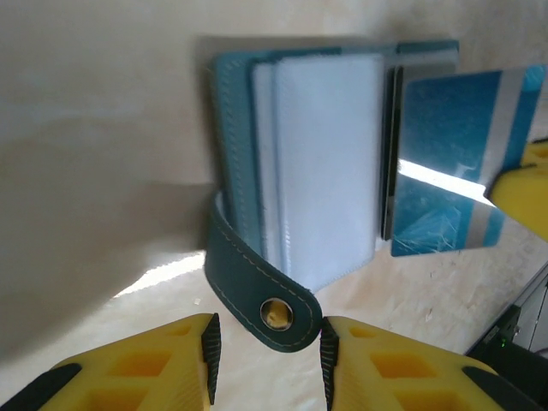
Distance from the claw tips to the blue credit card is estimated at 108 mm.
